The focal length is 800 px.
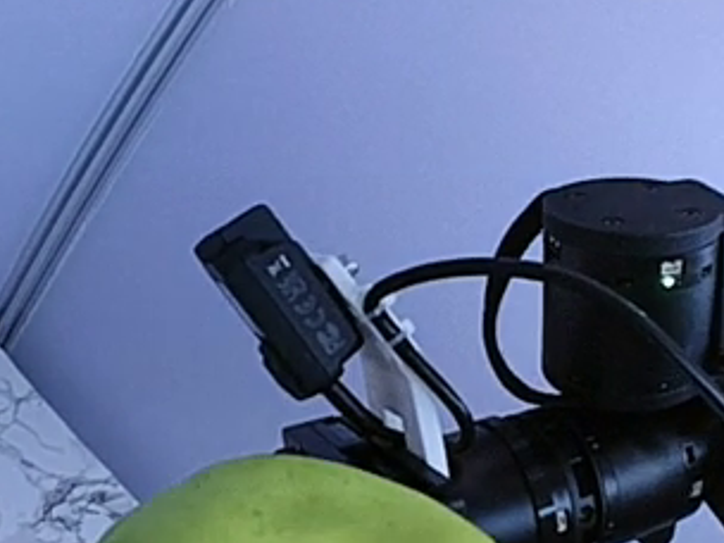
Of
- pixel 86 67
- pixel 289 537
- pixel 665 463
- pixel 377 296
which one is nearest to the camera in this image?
pixel 289 537

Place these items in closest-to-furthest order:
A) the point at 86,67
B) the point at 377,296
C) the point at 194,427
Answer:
1. the point at 377,296
2. the point at 86,67
3. the point at 194,427

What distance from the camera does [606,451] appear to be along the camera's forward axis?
0.812ft

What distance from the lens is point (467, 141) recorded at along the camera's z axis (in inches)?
27.08

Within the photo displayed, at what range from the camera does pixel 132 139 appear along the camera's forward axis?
31.47 inches

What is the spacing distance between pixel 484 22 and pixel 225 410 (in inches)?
17.17

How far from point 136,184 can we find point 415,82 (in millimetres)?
307

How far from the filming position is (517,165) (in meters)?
0.67

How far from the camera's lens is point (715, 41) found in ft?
2.02

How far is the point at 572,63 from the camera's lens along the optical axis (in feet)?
2.16

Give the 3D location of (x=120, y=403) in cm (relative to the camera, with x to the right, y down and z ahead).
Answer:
(-25.2, 13.8, 80.6)

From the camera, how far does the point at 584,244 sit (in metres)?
0.23

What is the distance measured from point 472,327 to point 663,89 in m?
0.26

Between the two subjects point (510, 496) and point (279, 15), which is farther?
point (279, 15)

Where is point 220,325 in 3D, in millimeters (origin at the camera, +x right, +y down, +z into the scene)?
(-137, 52, 768)

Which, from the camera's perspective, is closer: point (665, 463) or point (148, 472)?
point (665, 463)

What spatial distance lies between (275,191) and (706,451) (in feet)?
1.80

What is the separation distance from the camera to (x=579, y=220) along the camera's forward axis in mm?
231

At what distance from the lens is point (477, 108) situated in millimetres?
686

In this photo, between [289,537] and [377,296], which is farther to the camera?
[377,296]

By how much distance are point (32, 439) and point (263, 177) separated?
34.1 centimetres

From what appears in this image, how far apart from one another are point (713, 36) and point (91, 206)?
2.062 ft

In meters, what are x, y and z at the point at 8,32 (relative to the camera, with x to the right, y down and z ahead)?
(-0.293, -0.205, 0.610)
